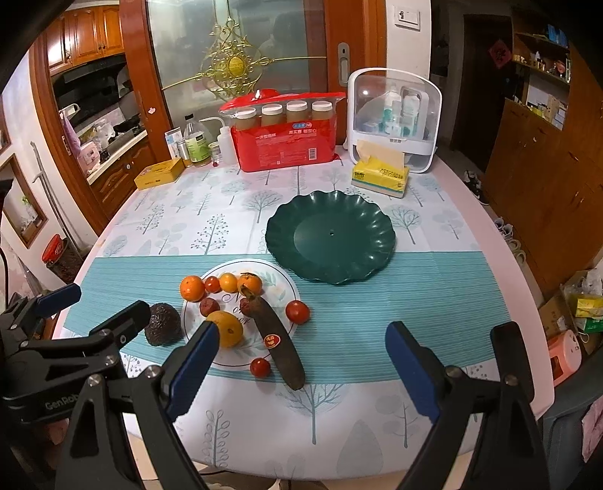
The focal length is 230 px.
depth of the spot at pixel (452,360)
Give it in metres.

around 0.264 metres

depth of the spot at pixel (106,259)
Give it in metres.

around 0.447 metres

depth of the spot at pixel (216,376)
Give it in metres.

around 0.279 metres

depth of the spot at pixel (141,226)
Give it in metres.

around 0.519 metres

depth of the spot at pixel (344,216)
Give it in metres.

around 0.466 metres

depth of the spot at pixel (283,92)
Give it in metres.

around 0.636 metres

